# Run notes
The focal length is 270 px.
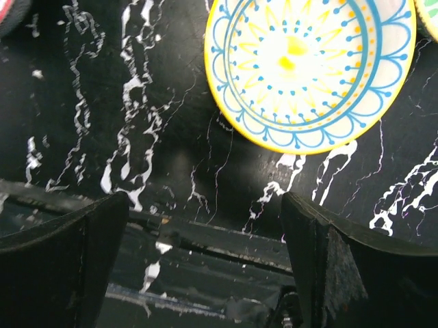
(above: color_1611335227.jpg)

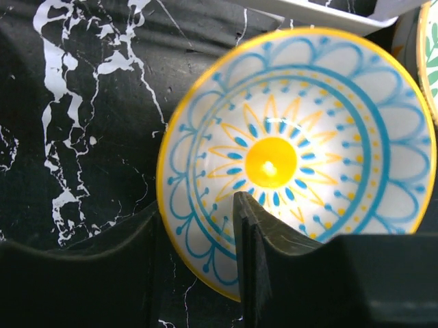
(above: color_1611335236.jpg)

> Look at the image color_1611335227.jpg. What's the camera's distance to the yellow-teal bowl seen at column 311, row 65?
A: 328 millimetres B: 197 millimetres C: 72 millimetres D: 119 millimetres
B: 197 millimetres
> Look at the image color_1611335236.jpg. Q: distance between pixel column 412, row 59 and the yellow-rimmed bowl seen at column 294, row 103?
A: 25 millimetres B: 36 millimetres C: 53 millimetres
C: 53 millimetres
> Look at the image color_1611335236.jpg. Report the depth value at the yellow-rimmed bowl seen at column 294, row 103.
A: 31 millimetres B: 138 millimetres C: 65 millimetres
B: 138 millimetres
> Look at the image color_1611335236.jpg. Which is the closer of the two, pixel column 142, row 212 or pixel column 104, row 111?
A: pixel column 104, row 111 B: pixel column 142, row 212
B: pixel column 142, row 212
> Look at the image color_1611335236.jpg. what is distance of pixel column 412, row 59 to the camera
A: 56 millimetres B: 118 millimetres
B: 118 millimetres
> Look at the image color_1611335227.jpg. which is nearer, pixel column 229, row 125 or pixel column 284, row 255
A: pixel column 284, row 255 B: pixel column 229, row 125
B: pixel column 229, row 125
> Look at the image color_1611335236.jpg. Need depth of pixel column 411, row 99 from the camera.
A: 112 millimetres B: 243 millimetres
A: 112 millimetres
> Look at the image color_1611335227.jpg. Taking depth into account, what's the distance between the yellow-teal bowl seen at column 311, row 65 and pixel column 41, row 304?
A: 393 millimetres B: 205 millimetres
B: 205 millimetres
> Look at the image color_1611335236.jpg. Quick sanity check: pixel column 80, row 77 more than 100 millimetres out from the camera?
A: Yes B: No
A: Yes
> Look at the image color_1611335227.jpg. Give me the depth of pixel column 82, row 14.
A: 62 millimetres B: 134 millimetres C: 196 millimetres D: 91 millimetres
C: 196 millimetres
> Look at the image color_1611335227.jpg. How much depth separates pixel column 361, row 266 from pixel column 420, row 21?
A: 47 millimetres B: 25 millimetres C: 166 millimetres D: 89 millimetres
D: 89 millimetres
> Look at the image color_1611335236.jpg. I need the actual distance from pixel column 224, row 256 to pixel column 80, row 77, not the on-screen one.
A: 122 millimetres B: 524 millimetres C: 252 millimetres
A: 122 millimetres
